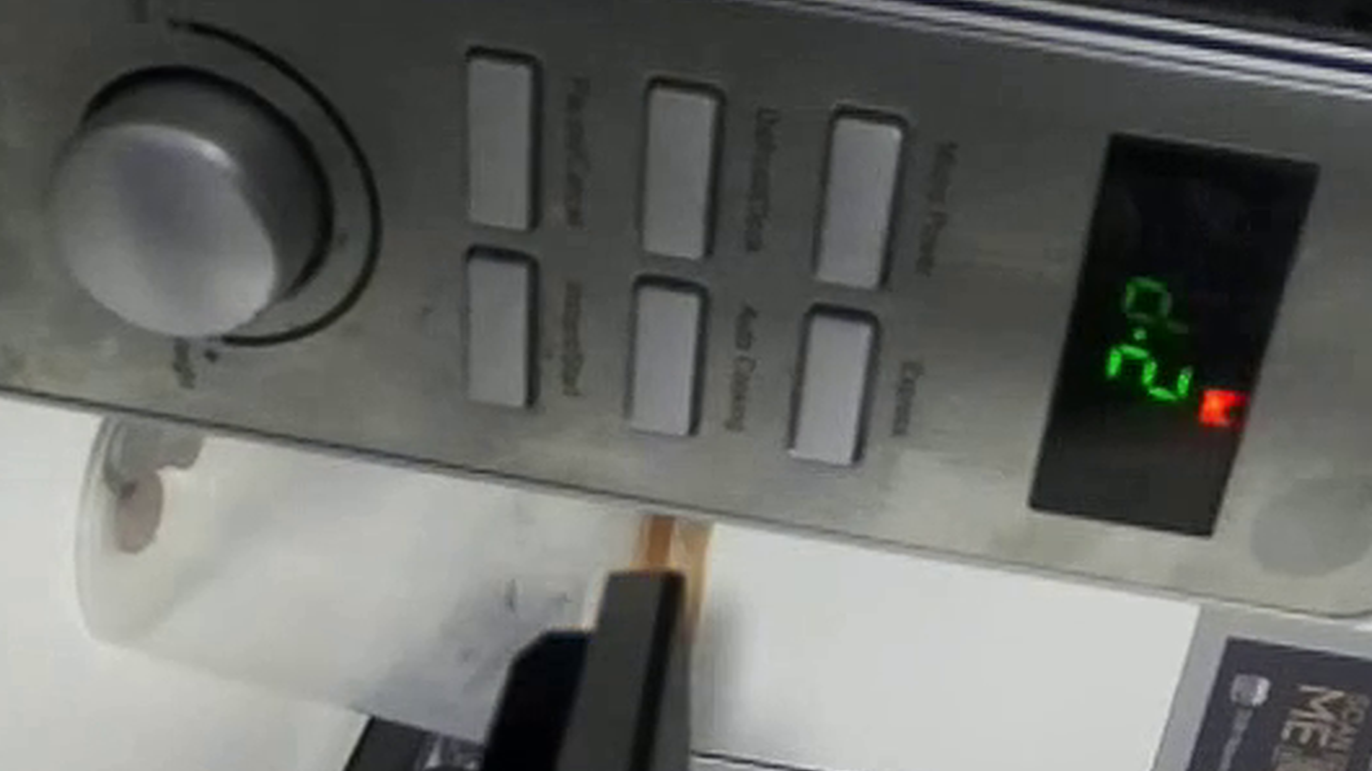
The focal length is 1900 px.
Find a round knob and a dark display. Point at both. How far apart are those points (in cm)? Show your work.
Round knob: pixel (185, 174), depth ≈ 22.4 cm
Dark display: pixel (1199, 213), depth ≈ 22.1 cm
Difference in the image plane ≈ 11.9 cm
Depth difference = 22.4 - 22.1 = 0.3 cm
Straight-line distance = √(difference in the image plane² + depth difference²) = √(11.9² + 0.3²) = 11.9 cm
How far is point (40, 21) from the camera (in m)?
0.227
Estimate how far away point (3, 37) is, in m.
0.229
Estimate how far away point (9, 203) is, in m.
0.243
